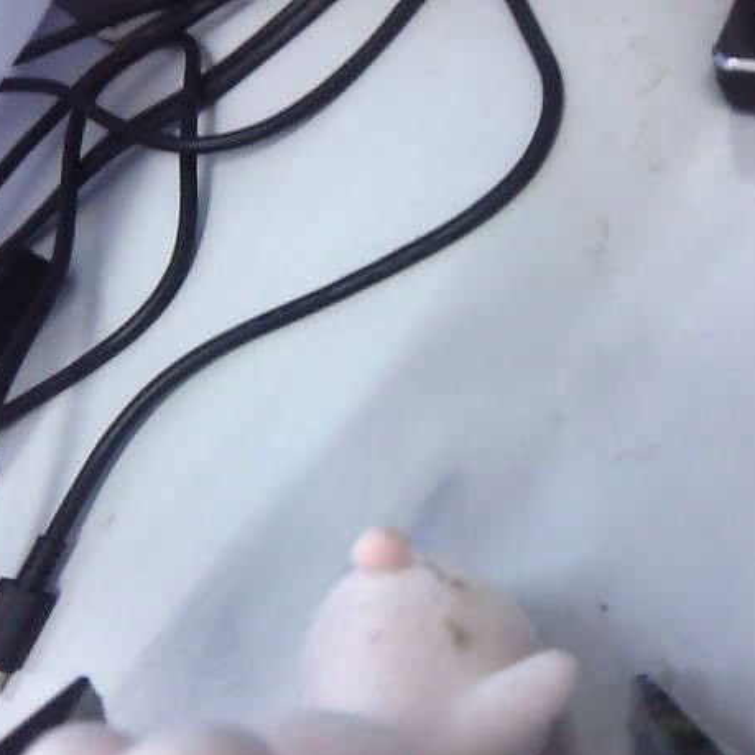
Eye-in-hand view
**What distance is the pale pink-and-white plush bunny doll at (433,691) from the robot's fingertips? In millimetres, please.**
I estimate 15 millimetres.

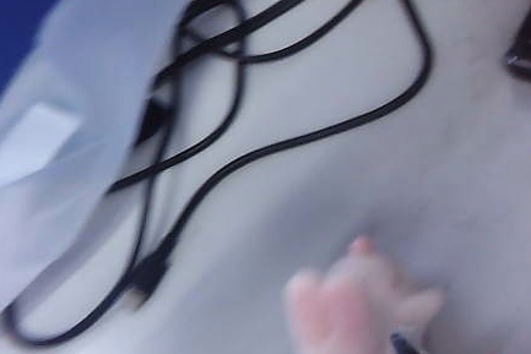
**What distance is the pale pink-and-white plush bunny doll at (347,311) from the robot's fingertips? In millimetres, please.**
I estimate 60 millimetres.

